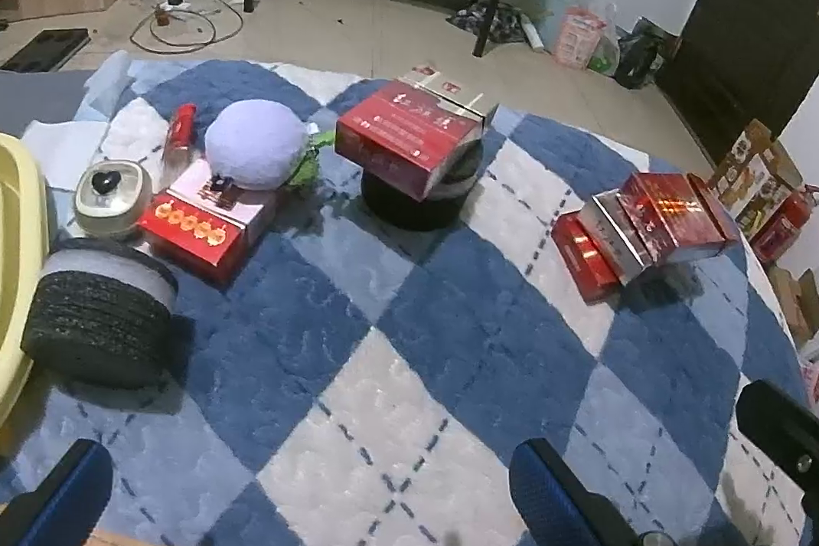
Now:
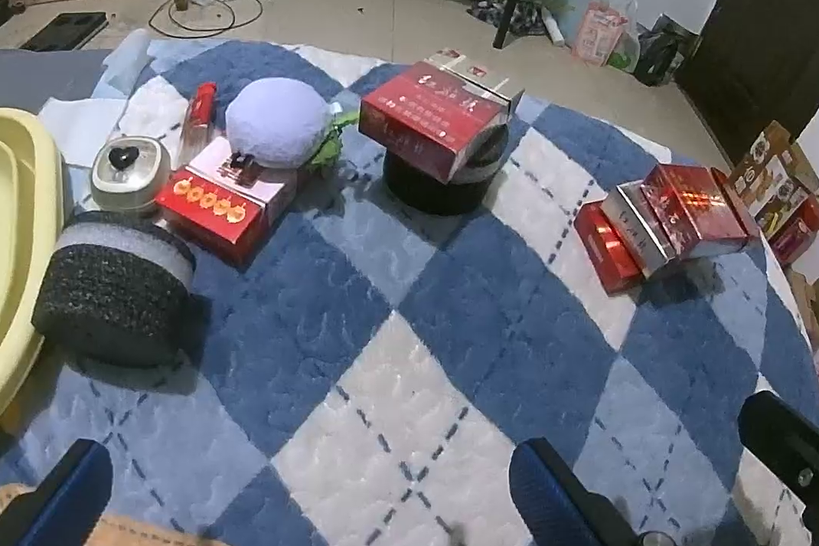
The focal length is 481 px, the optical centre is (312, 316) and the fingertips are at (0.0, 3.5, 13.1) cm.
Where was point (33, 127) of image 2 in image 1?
[16, 151]
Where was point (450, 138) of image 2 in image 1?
[424, 157]
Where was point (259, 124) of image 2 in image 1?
[238, 147]
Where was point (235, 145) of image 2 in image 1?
[214, 168]
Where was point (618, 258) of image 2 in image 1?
[595, 267]
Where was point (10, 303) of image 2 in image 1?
out of view
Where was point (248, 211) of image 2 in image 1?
[228, 233]
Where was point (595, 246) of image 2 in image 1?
[572, 255]
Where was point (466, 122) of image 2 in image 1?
[440, 140]
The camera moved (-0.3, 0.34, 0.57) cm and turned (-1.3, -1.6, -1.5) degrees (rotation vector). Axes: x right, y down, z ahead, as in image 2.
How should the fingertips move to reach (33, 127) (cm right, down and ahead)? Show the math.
Match in image 1: (16, 151)
Lens distortion: too large to triangulate
Depth by eye ≈ 25.2 cm
Right of the camera ≈ -17.9 cm
Down from the camera ≈ -12.1 cm
Offset = (right, down, depth) − fingertips = (-17.9, -12.1, 25.2) − (0.0, 3.5, 13.1) = (-17.9, -15.6, 12.1) cm
Would the fingertips close on that exact spot? no
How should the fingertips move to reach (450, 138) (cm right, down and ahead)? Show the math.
Match in image 1: (424, 157)
Lens distortion: too large to triangulate
Depth by eye ≈ 20.9 cm
Right of the camera ≈ 6.5 cm
Down from the camera ≈ -8.4 cm
Offset = (right, down, depth) − fingertips = (6.5, -8.4, 20.9) − (0.0, 3.5, 13.1) = (6.5, -11.9, 7.8) cm
Would the fingertips close on that exact spot? no
